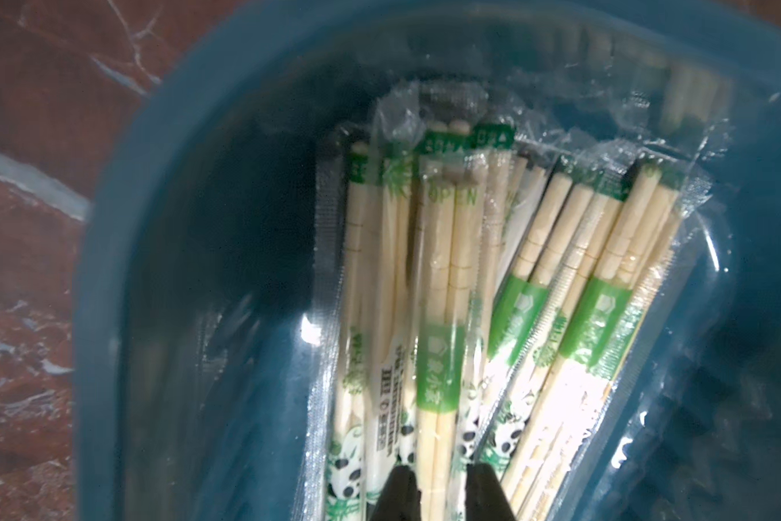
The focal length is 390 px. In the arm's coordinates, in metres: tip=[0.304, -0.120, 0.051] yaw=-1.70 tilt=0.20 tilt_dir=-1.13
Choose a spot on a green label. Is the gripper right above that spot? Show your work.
Green label: at (603, 302)
Where the gripper would land: (431, 423)
Gap right in the image ≈ 0.056 m
Gap up in the image ≈ 0.027 m
Image right, in the arm's axes = (cos(yaw), sin(yaw)) = (cos(-1.70), sin(-1.70)) = (-0.129, -0.992)
Image up, in the arm's axes = (-sin(yaw), cos(yaw)) = (0.992, -0.129)
Move = gap right * image right + gap up * image up = 0.056 * (-0.129, -0.992) + 0.027 * (0.992, -0.129) = (0.020, -0.059) m
Target = tip + move = (0.304, -0.120) + (0.020, -0.059) = (0.324, -0.179) m
Length of the move = sqrt(0.020^2 + (-0.059)^2) = 0.062 m
Lined up (within 0.02 m)? 0.062 >= 0.02, so no
